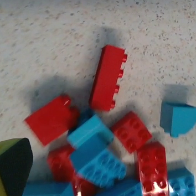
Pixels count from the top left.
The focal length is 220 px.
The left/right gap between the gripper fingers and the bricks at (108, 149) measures 1.3 cm left.
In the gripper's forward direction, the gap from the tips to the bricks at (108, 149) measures 7.1 cm.
